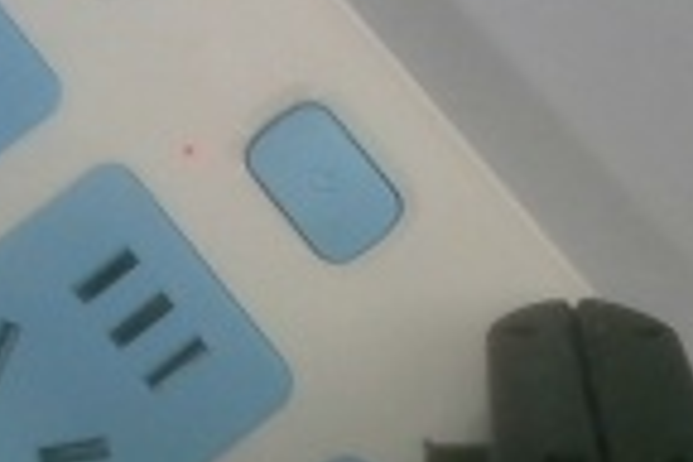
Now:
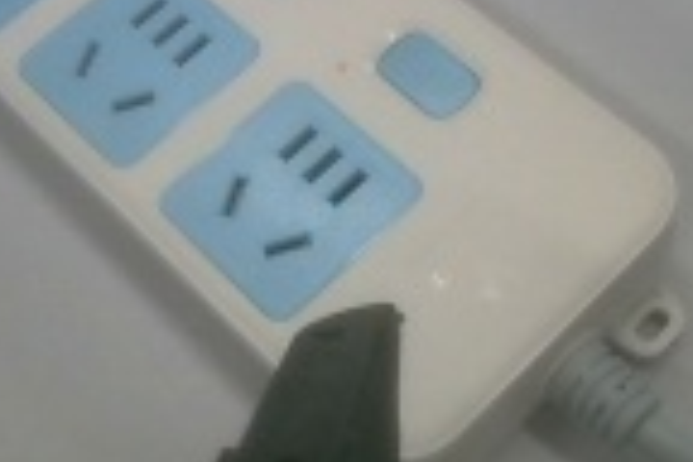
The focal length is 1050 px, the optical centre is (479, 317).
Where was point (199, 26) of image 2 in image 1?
[191, 316]
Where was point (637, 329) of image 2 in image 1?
out of view
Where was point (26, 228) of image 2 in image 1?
out of view
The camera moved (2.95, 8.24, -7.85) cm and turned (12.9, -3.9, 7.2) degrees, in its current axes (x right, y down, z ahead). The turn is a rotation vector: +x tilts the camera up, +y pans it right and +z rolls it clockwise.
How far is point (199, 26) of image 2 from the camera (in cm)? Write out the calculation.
Same point in image 1: (191, 316)
Lens distortion: small
Without the rotation = (191, 316) rotated by (-12.9, 3.9, -7.2) degrees = (277, 587)
Disparity in y = 587 - 26 = 561 px
Pixels from centre = 587 - 317 = 270 px
Depth = (focal length * move down - pixels from centre * move ahead) / disparity = (1050 * 8.24 - 270 * (-7.85)) / 561 = (8652 - (-2119.5)) / 561 = 10771.5 / 561 = 19.2 cm
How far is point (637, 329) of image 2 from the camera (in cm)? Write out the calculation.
Same point in image 1: out of view, so can't triangulate
Depth ≈ 19.2 cm
